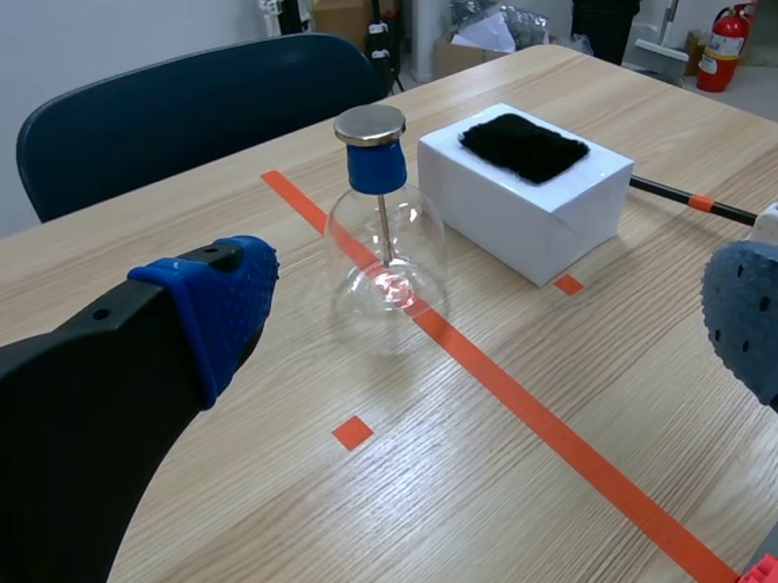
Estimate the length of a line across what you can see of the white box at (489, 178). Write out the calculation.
Actual size ≈ 19.4 cm
Opposite edges: (419, 147), (613, 235)
Apparent size = √((613 − 419)² + (235 − 147)²) = 213 px
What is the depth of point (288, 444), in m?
0.34
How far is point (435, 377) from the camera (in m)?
0.38
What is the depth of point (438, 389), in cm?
37.6
